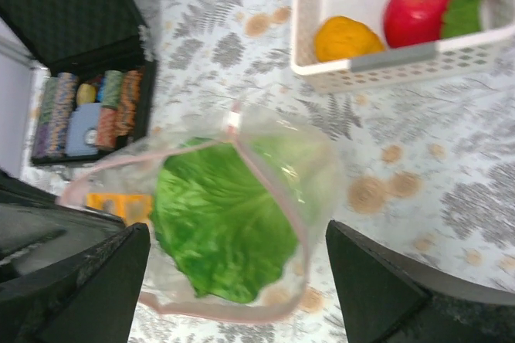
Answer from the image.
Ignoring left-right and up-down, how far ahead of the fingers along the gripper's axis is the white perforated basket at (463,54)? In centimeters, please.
22.8
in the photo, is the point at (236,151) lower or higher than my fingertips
Higher
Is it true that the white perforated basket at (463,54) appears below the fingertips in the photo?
No
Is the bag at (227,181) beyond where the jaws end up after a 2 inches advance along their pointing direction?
Yes
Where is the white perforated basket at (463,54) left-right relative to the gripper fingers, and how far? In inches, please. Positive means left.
-8.7
